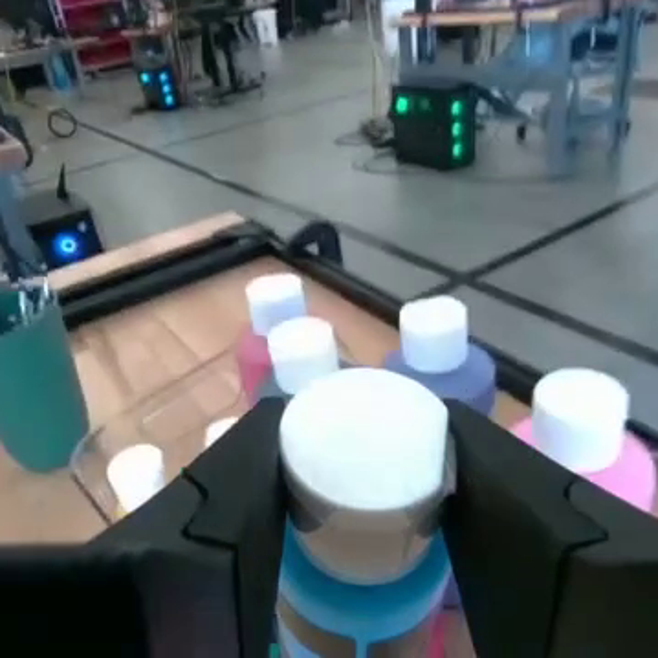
* **the cap located at (435,334) span across:** 26 mm
* **farther from viewpoint the cap located at (435,334) vs the taller pink bottle located at (277,303):** The taller pink bottle
